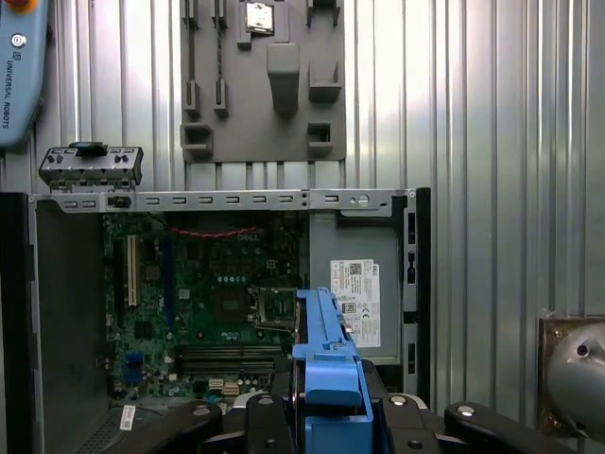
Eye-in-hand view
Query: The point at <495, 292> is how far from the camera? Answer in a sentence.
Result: From the viewpoint of this photo, the point at <495, 292> is 0.492 metres away.
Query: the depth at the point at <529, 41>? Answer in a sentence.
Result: Looking through the camera, the point at <529, 41> is about 0.485 metres away.
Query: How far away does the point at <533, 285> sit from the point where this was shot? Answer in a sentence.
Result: From where the picture was taken, the point at <533, 285> is about 0.492 metres away.
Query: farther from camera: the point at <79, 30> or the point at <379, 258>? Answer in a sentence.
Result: Comparing the point at <379, 258> and the point at <79, 30>, the more distant object is the point at <79, 30>.
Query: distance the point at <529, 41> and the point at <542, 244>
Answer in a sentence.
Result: The real-world distance between the point at <529, 41> and the point at <542, 244> is approximately 0.268 metres.
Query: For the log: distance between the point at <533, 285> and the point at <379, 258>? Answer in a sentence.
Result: The distance separating the point at <533, 285> and the point at <379, 258> is roughly 0.296 metres.
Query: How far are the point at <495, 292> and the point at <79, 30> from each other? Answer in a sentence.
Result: distance from the point at <495, 292> to the point at <79, 30> is roughly 0.638 metres
